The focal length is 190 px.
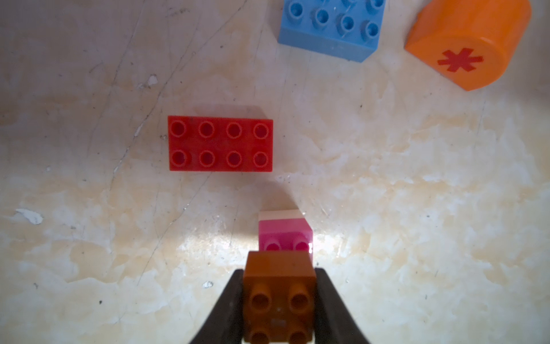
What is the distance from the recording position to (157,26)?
0.417 ft

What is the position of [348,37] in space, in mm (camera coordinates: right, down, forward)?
(45, -78, 122)

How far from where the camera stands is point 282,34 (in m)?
0.125

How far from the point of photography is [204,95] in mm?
134

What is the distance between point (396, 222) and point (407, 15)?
0.486 ft

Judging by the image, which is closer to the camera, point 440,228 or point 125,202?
point 125,202

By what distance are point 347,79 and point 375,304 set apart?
0.173m

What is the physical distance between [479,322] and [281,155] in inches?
9.19

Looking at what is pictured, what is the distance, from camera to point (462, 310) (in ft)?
0.570

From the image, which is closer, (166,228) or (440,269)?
(166,228)

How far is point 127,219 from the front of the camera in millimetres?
136

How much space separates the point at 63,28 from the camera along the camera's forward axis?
0.122m

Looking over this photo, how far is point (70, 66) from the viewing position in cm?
12.4

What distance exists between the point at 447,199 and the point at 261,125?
0.165 m

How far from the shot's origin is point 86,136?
0.129m

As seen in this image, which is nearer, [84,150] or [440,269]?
[84,150]

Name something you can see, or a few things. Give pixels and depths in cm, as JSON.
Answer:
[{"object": "pink-and-cream stem", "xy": [284, 235], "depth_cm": 10.9}, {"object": "amber-brown brick", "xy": [279, 300], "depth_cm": 7.8}]

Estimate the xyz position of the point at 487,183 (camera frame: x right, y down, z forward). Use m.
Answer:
(0.179, 0.011, 0.164)
